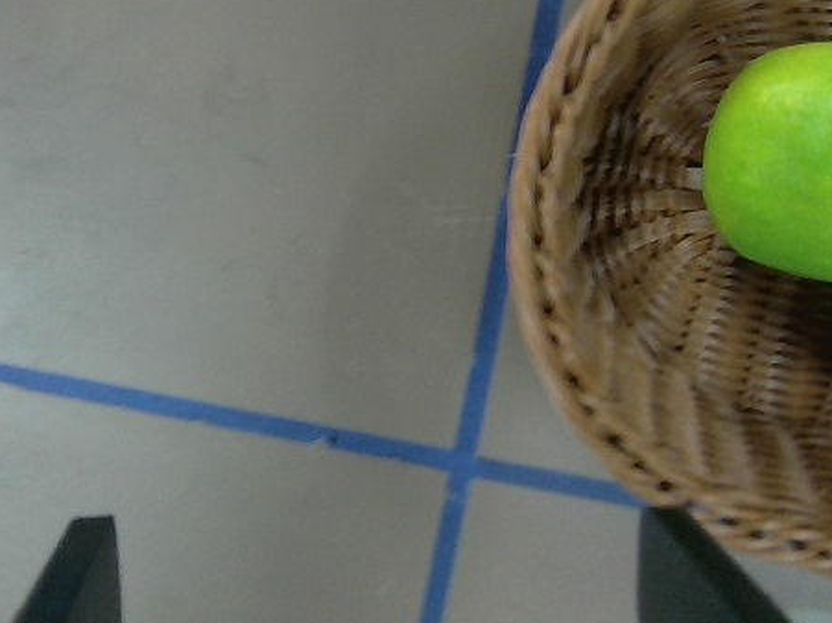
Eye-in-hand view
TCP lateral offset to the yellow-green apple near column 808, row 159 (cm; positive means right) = +15.0
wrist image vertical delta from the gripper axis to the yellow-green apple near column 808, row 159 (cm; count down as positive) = -6.5
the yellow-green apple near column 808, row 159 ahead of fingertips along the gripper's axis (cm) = 12.8
